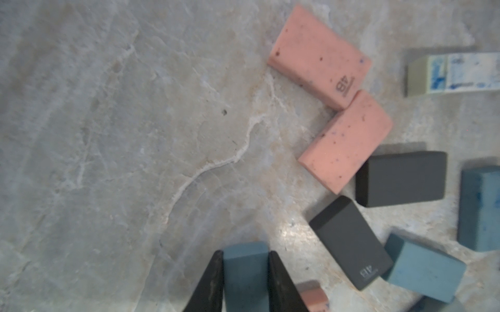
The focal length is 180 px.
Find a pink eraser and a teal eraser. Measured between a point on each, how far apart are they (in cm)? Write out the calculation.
Pink eraser: at (337, 153), depth ≈ 8.5 cm
Teal eraser: at (426, 271), depth ≈ 9.8 cm
Difference in the image plane ≈ 8.4 cm
Depth difference = 9.8 − 8.5 = 1.3 cm
Total distance = √(difference in the image plane² + depth difference²) = √(8.4² + 1.3²) = 8.5 cm
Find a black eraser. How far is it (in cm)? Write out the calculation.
Position in the image: (396, 179)
Edge pixels: (355, 183), (446, 174)
Size in pixels = √((446 − 355)² + (183 − 174)²) = 91 px
True size ≈ 4.6 cm
Depth = focal length × true size / size in pixels = 180 × 4.6 / 91 = 9.1 cm
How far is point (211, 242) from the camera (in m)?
0.095
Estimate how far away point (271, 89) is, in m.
0.088
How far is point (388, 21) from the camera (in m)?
0.089
